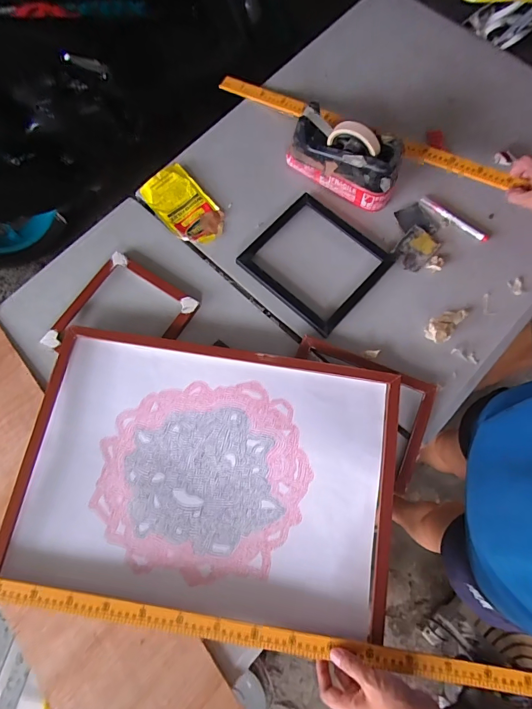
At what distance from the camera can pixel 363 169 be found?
2.132ft

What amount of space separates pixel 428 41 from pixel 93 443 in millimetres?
1012

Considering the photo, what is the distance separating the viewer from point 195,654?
0.525 metres

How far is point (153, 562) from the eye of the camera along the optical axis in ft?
1.811

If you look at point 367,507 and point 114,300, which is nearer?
point 367,507

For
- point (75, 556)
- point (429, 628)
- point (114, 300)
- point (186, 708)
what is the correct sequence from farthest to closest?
point (429, 628) → point (114, 300) → point (75, 556) → point (186, 708)

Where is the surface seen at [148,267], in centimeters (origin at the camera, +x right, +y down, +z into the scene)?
(-21.0, -15.4, 68.9)

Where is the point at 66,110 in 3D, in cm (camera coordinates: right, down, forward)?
(-63.5, -77.9, 123.3)

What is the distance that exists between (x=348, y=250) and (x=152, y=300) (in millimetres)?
358

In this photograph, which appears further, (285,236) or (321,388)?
(285,236)

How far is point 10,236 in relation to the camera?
144.3cm

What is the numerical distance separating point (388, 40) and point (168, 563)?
3.518ft

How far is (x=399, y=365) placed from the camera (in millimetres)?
633

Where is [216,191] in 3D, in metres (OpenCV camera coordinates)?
(-0.093, -0.307, 0.728)

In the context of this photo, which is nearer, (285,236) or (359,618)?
(359,618)

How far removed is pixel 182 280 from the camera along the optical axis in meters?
0.684

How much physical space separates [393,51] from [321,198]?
0.396 metres

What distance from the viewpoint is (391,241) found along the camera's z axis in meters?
0.708

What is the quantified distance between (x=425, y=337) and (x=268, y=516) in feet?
1.265

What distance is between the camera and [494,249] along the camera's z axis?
2.278 feet

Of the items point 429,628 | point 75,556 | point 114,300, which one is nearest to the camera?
point 75,556

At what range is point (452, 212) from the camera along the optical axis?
718mm

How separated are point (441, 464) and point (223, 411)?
1.879 feet
